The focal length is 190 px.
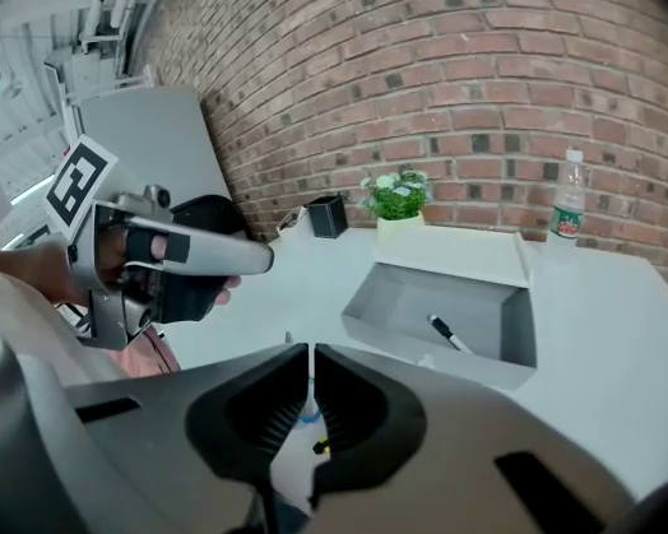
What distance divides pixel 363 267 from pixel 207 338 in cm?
37.0

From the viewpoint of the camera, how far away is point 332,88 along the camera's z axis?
1.346 ft

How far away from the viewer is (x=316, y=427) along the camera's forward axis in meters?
0.19

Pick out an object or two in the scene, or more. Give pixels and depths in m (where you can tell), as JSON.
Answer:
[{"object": "potted plant", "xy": [397, 205], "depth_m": 0.422}, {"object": "water bottle", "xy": [567, 205]}, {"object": "box", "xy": [404, 311], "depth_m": 0.303}, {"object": "black holder", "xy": [323, 213], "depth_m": 0.566}]

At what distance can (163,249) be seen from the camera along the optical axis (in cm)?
9.4

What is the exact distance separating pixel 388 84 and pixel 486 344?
0.57 m

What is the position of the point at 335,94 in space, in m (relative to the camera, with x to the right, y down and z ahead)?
(0.015, -0.474, 0.419)

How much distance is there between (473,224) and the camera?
1.494 feet

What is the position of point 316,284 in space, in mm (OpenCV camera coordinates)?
(-38, 40, 422)

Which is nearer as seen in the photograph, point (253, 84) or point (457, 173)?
point (457, 173)

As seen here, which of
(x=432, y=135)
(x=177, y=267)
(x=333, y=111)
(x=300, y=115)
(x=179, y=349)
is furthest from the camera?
(x=300, y=115)

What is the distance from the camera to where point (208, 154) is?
0.65 meters

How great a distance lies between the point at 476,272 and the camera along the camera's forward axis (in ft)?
0.81

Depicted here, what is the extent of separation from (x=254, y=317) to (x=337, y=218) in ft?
1.24

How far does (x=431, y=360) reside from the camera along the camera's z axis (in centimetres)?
20.7

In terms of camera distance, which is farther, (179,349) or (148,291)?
(179,349)

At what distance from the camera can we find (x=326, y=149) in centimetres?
53.4

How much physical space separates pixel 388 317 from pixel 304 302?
166 millimetres
